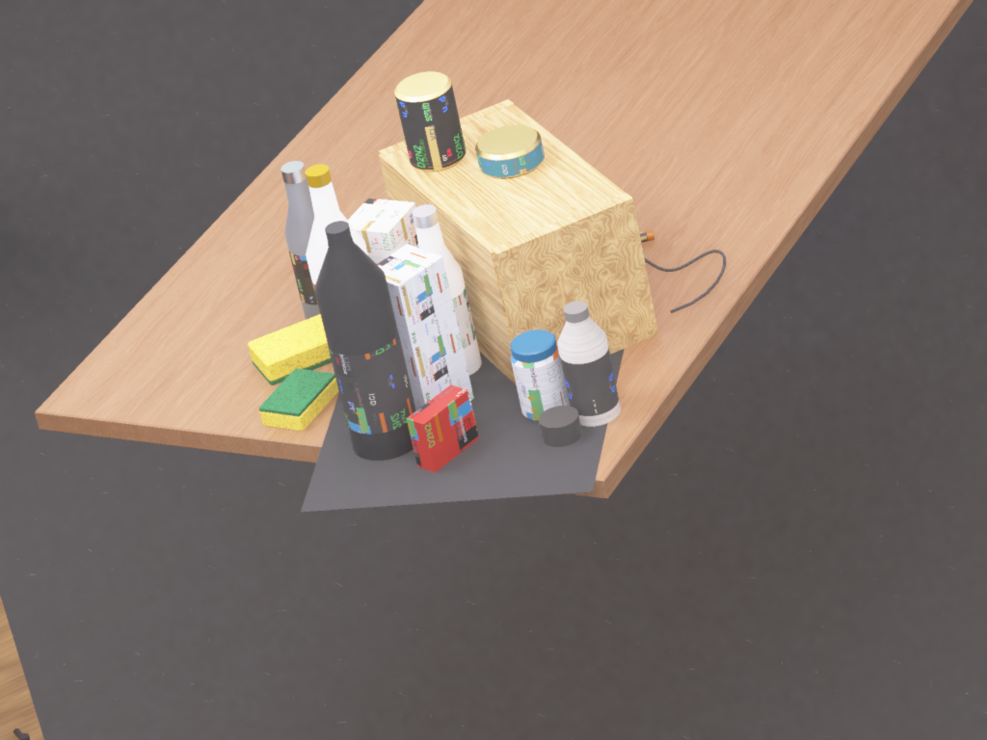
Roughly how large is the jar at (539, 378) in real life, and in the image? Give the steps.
Actual size ≈ 10.0 cm
Endpoints: (529, 330), (546, 409)
Apparent size = √((546 - 529)² + (409 - 330)²) = 81 px
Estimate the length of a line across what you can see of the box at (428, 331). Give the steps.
Actual size ≈ 18.7 cm
Endpoints: (405, 245), (444, 388)
Apparent size = √((444 - 405)² + (388 - 245)²) = 148 px
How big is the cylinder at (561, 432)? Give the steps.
Actual size ≈ 5.1 cm
Endpoints: (556, 407), (564, 446)
Apparent size = √((564 - 556)² + (446 - 407)²) = 40 px
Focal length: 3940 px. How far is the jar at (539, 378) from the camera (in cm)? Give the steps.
Depth = focal length × actual size / apparent size = 3940 × 10.0 / 81 = 486.4 cm
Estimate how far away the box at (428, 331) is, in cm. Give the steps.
Depth = focal length × actual size / apparent size = 3940 × 18.7 / 148 = 497.8 cm
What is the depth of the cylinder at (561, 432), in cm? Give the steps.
Depth = focal length × actual size / apparent size = 3940 × 5.1 / 40 = 502.4 cm
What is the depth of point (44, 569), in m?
6.34
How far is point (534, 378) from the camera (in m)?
4.83
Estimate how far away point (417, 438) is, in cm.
480.4
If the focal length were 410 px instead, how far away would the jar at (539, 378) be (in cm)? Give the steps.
Depth = focal length × actual size / apparent size = 410 × 10.0 / 81 = 50.6 cm
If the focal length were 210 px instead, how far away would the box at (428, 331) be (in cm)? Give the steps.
Depth = focal length × actual size / apparent size = 210 × 18.7 / 148 = 26.5 cm
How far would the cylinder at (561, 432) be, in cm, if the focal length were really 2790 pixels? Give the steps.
Depth = focal length × actual size / apparent size = 2790 × 5.1 / 40 = 355.7 cm
